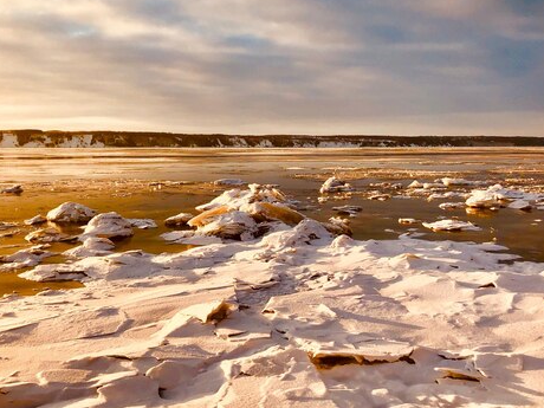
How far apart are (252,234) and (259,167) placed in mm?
25928

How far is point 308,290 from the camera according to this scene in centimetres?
545

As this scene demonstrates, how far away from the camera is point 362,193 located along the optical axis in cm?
1660

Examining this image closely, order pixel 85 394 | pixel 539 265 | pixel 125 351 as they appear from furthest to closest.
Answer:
pixel 539 265 > pixel 125 351 > pixel 85 394

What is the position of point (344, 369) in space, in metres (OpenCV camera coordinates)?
(0.57, 1.29, 3.38)

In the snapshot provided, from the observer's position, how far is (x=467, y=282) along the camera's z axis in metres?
5.35

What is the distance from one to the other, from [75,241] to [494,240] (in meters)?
8.10

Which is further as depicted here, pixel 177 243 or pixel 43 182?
pixel 43 182

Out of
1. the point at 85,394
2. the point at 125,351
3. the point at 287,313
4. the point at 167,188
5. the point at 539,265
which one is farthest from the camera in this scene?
the point at 167,188

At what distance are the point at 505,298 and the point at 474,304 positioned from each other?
0.38 m

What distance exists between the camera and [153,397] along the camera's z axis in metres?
3.13

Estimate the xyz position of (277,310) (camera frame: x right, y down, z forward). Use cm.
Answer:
(6, 115, 471)

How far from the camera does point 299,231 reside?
8.06 metres

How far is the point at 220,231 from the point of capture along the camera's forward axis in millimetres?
8775

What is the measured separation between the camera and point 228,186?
65.2 feet

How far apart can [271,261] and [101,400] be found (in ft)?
12.5

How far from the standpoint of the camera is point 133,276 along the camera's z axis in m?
6.17

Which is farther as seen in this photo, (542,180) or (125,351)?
(542,180)

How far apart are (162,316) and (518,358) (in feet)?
11.1

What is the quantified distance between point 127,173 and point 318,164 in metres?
16.8

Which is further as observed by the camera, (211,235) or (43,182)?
(43,182)

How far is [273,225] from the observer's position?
9.14m

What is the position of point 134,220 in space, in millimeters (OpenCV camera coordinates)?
(-3304, 400, 10639)
